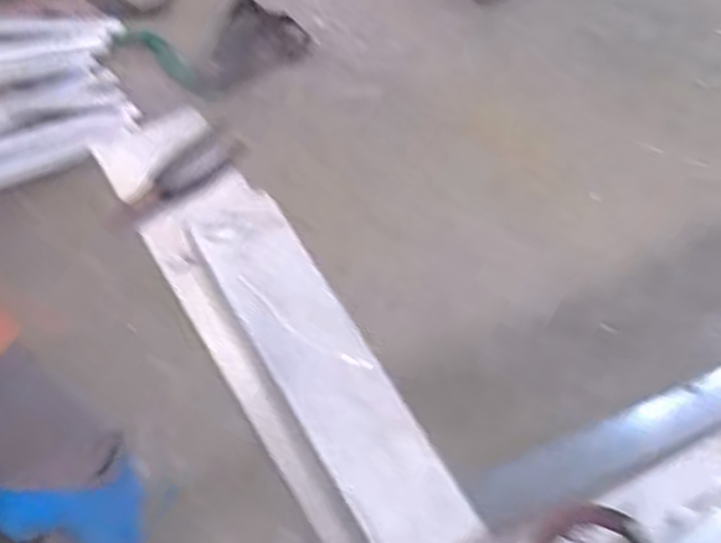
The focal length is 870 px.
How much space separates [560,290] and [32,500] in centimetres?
126.3

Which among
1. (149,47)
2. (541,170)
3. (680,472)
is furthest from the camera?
(149,47)

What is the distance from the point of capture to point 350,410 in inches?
32.52

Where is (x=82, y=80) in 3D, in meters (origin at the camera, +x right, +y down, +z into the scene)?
(-0.547, -0.376, 1.701)

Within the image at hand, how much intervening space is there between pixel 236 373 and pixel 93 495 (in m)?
0.499

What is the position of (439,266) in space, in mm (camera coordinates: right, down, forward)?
(151, -9, 1655)

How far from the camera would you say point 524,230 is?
1569 millimetres

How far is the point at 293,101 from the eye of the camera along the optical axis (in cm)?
178.1

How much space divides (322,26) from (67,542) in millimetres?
1524

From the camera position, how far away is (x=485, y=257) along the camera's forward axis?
5.272 feet

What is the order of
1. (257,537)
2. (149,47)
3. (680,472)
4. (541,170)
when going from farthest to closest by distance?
(149,47) > (541,170) > (257,537) > (680,472)

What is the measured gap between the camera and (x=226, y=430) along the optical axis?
1452mm

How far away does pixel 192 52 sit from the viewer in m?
1.828

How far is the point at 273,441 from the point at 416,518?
18.7 centimetres

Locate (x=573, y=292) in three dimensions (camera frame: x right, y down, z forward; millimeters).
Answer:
(378, 38, 1550)

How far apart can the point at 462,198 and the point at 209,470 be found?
678 millimetres

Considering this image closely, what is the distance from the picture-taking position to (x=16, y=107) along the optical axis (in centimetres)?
169.0

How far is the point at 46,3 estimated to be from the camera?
1821mm

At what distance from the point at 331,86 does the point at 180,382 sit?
2.237 feet

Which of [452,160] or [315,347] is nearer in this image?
[315,347]

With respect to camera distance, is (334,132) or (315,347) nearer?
(315,347)

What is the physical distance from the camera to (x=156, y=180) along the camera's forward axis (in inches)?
40.39

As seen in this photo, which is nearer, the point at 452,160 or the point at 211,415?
the point at 211,415
